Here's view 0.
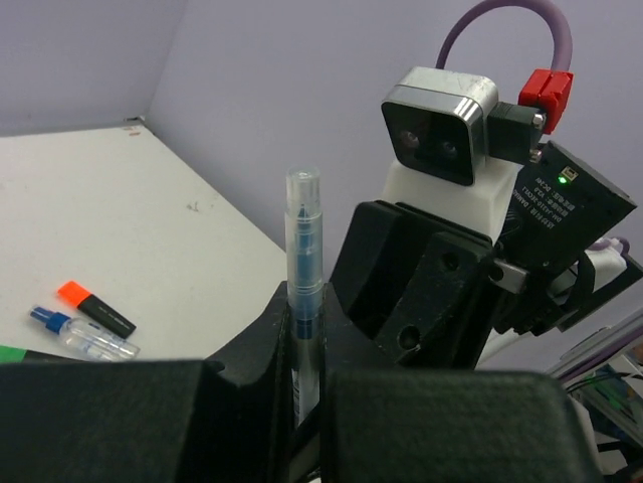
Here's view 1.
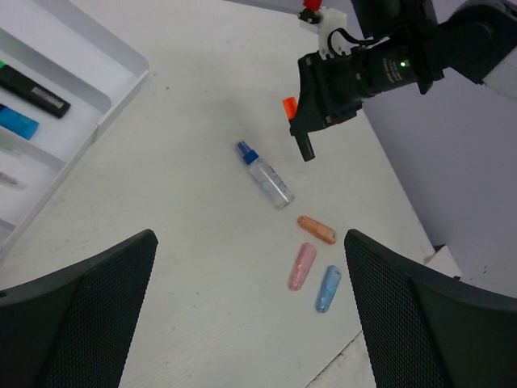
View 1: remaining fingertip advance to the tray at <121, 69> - 14.1in
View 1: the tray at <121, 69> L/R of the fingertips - left
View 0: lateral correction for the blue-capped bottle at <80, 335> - left by 11.2in
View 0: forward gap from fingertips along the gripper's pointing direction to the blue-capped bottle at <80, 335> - 5.8in
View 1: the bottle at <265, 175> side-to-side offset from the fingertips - right by 0.5in
